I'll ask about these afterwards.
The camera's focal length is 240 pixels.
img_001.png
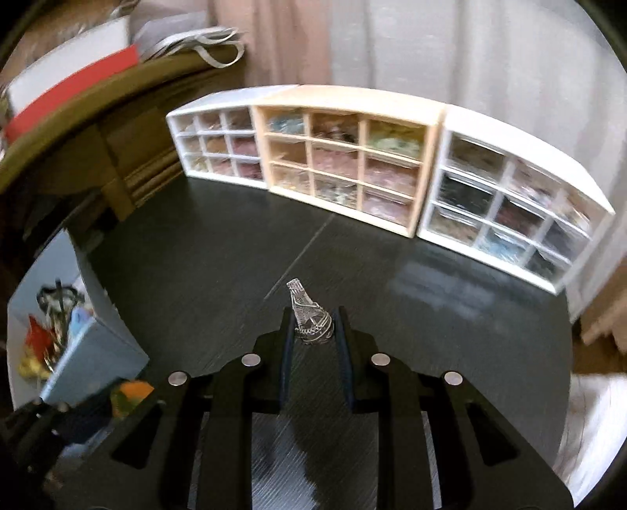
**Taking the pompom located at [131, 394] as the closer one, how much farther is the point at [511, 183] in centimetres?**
6.5 cm

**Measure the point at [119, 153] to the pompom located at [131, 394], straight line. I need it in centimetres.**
45.6 cm

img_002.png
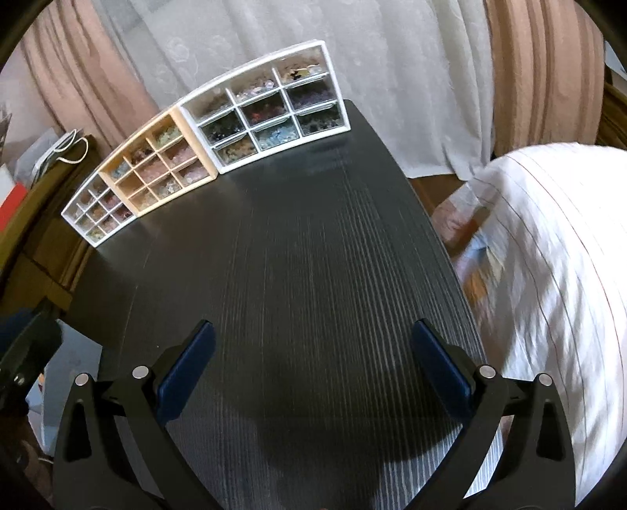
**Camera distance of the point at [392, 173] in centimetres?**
19.6 cm

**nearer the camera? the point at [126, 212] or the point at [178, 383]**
the point at [178, 383]

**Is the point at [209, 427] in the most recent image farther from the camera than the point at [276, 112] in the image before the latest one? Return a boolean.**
false

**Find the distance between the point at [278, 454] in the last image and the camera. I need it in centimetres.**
9.5 cm

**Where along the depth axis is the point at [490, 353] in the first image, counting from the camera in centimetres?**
13.8 cm

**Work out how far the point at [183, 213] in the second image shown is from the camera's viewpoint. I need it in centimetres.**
27.3 cm

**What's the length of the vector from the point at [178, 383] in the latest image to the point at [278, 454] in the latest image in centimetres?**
7.3 cm

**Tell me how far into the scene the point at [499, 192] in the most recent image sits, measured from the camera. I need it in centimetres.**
22.3 cm

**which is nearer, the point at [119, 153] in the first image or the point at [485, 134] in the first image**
the point at [485, 134] in the first image

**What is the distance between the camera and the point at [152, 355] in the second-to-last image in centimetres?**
15.4 cm

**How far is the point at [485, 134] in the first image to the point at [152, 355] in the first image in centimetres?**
32.0 cm

